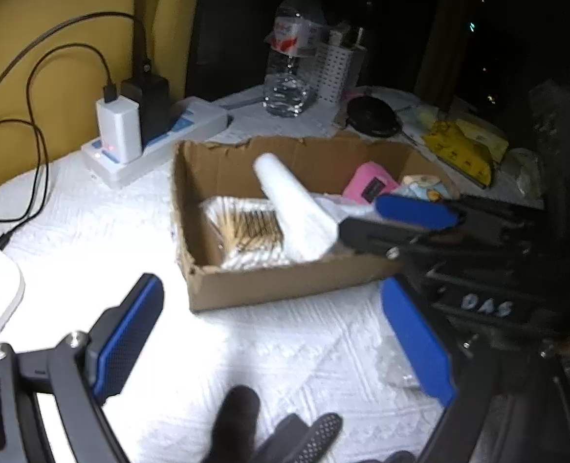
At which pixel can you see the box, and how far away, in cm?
(273, 288), 19.7 cm

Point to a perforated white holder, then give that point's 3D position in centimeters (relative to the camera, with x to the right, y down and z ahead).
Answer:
(339, 69), at (9.6, -27.4, 45.4)

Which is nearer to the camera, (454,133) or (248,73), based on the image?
(454,133)

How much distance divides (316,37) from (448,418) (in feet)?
1.435

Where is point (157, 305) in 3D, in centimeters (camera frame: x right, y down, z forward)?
(-4.8, 2.9, 10.6)

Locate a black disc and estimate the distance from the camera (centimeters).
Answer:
[373, 118], 42.1 centimeters

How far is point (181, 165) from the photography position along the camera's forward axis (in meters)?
0.223

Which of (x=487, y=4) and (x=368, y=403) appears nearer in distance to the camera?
(x=368, y=403)

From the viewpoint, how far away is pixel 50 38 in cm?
15.6

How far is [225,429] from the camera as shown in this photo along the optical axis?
144 mm

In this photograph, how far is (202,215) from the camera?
0.260 m

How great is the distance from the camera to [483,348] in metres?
0.069

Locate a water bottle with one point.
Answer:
(292, 52)

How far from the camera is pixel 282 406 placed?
0.564ft

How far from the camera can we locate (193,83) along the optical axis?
44.0 centimetres

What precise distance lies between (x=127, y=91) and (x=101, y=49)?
2.12 inches

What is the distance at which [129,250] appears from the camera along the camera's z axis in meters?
0.224

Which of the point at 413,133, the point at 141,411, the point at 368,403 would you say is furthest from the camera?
the point at 413,133

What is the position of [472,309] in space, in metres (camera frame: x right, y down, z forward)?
(0.075, 0.033, 0.101)

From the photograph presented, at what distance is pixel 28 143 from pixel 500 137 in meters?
0.713

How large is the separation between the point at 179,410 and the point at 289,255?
0.128 m
